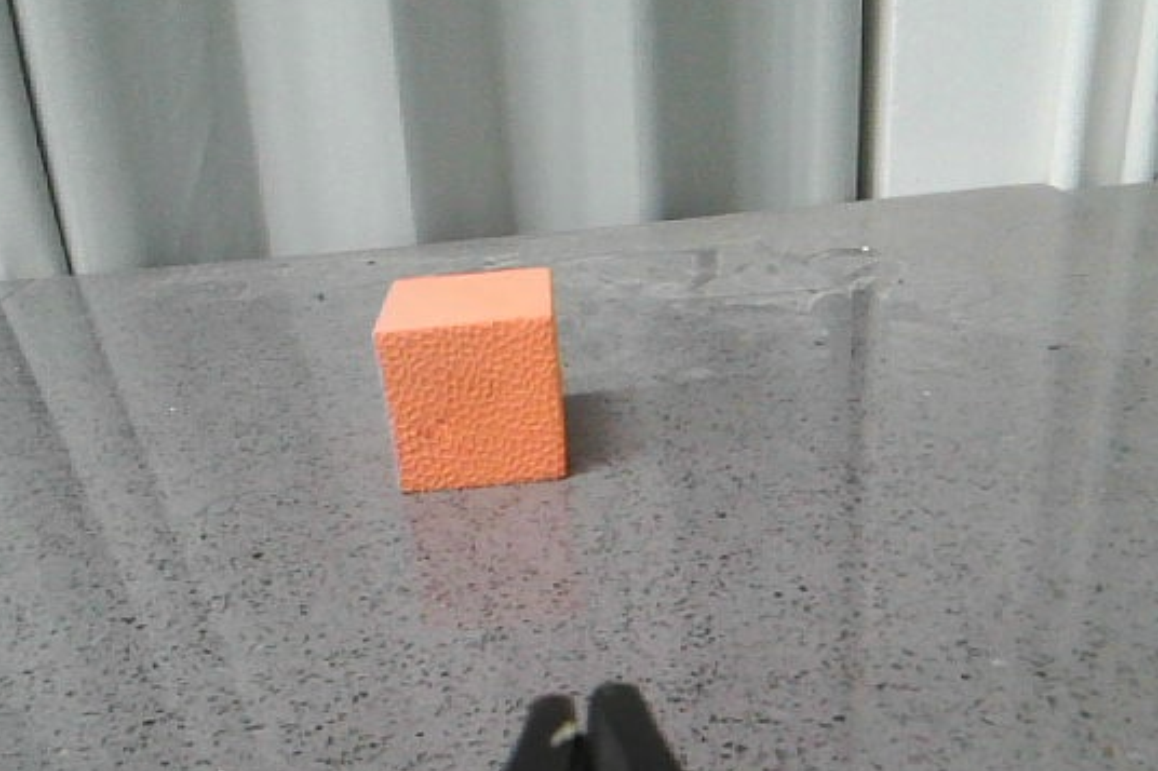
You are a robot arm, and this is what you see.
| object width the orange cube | 2 inches |
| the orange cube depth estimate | 14 inches |
